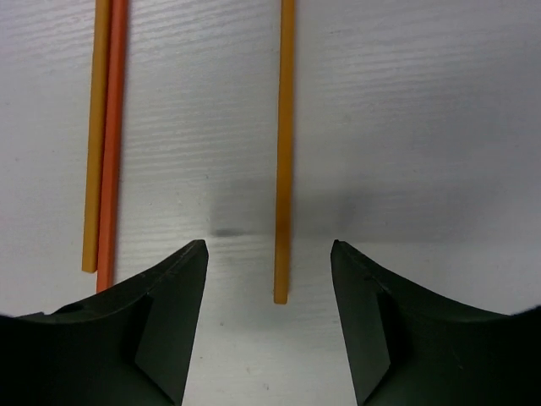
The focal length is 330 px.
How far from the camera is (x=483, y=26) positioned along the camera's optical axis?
119mm

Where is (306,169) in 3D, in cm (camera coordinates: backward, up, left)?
(-14.2, 1.4, -1.7)

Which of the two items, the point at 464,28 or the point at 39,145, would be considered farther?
the point at 39,145

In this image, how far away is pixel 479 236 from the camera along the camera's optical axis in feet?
0.486

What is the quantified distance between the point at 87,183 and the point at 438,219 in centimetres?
15.8

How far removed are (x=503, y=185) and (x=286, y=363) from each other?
0.454 ft

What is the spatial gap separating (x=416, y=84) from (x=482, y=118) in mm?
30

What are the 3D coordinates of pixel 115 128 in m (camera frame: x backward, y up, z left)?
(-0.140, 0.031, 0.064)

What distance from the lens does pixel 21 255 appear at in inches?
6.63

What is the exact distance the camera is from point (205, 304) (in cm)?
17.2

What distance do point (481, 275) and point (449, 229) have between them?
0.030 m

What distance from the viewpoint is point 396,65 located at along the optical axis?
0.125 m

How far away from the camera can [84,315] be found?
0.220ft

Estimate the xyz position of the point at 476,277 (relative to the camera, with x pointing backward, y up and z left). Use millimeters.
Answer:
(-156, -36, -99)

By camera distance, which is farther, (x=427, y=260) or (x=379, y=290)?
(x=427, y=260)

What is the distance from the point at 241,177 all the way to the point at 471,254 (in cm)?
11.1

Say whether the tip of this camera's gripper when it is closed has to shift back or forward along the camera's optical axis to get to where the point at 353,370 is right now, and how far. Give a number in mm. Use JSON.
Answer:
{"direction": "back", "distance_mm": 41}

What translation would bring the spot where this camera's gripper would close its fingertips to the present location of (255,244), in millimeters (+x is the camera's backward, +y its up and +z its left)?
(-8, 0, 6)

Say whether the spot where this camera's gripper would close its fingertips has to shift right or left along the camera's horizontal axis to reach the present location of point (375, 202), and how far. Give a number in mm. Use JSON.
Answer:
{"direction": "right", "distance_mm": 47}

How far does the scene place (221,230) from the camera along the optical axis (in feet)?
0.511

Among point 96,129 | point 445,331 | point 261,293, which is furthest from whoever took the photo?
point 261,293

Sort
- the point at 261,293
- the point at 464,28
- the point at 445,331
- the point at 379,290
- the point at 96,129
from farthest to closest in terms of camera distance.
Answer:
the point at 261,293, the point at 96,129, the point at 464,28, the point at 379,290, the point at 445,331

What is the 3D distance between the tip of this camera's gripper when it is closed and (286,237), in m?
0.011

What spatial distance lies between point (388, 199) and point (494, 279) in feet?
0.221

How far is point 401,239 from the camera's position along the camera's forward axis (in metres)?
0.151

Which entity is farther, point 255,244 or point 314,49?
point 255,244

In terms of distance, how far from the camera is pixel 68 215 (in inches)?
6.23
